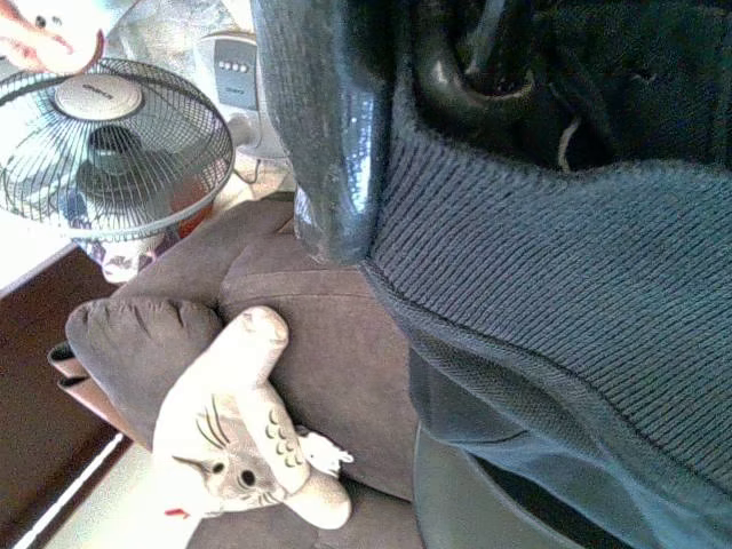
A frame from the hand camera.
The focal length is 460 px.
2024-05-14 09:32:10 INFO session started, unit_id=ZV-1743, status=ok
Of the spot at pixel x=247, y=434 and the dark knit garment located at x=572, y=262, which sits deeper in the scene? spot at pixel x=247, y=434
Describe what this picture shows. A dark ribbed fabric item fills the right side close to the camera, with a brown sofa holding a pale plush cat and a round wire-caged electric fan behind it.
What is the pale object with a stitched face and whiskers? A plush cat toy
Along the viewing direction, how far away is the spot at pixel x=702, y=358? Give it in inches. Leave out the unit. 2.5
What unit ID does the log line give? The unit ID in the log line is ZV-1743.
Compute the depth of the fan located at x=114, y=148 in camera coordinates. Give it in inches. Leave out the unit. 25.1
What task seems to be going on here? A piece of dark clothing or fabric seems to be being handled close to the camera.
